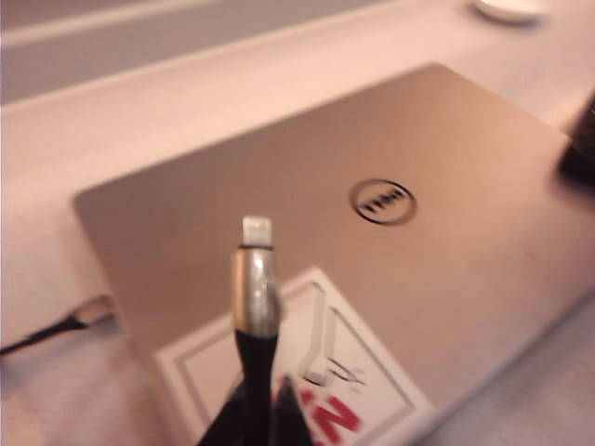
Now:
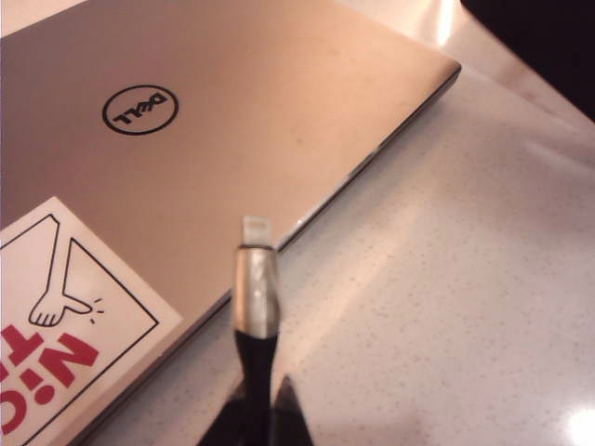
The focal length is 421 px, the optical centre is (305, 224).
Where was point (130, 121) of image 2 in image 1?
[375, 211]
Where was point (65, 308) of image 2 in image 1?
[330, 371]
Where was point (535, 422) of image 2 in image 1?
out of view
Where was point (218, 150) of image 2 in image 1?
[454, 252]
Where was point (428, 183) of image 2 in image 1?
out of view
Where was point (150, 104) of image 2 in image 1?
[390, 199]
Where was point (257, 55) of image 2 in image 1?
[482, 167]
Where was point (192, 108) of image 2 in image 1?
[428, 208]
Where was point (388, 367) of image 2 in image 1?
out of view
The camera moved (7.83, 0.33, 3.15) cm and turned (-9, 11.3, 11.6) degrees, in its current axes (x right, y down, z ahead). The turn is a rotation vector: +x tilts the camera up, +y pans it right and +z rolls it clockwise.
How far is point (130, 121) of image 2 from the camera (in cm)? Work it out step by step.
Match in image 1: (375, 211)
Lens distortion: small
With the camera's turn undone = (375, 211) rotated by (9, -11.3, -11.6) degrees = (281, 139)
Parallax in x = 281 − 130 = 151 px
Pixels from centre = 281 − 305 = -24 px
Depth = (focal length × move right − pixels from centre × move ahead) ÷ parallax = (421 × 7.83 − (-24) × 3.15) ÷ 151 = (3296.43 − (-75.6)) ÷ 151 = 3372.03 ÷ 151 = 22.3 cm
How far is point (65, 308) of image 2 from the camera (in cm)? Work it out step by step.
Match in image 1: (330, 371)
Lens distortion: small
With the camera's turn undone = (330, 371) rotated by (9, -11.3, -11.6) degrees = (269, 301)
Parallax in x = 269 − 65 = 204 px
Pixels from centre = 269 − 305 = -36 px
Depth = (focal length × move right − pixels from centre × move ahead) ÷ parallax = (421 × 7.83 − (-36) × 3.15) ÷ 204 = (3296.43 − (-113.4)) ÷ 204 = 3409.83 ÷ 204 = 16.7 cm
